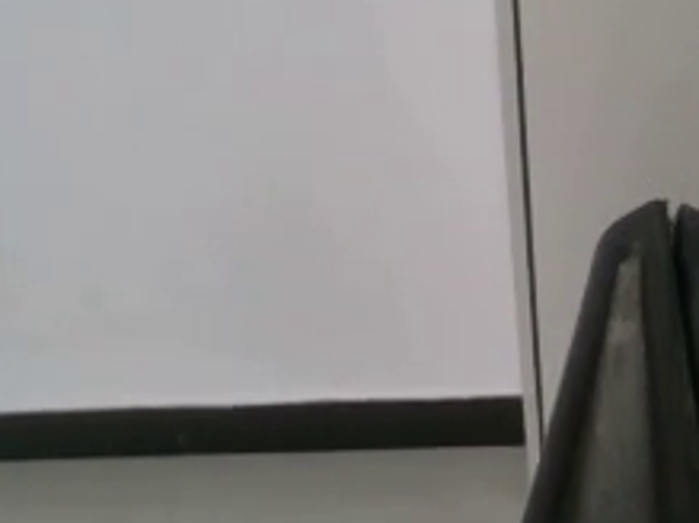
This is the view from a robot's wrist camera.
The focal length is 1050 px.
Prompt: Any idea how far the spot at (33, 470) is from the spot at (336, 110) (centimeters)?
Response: Best guess: 50.7 cm.

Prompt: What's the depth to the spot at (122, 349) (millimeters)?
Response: Roughly 1013 mm.

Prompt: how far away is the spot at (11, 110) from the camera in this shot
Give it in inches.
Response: The depth is 34.4 in.

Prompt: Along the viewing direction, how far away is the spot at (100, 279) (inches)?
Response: Around 38.0 in.

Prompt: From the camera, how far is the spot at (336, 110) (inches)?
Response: That's 32.6 in.

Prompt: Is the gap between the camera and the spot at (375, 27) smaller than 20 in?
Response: No.

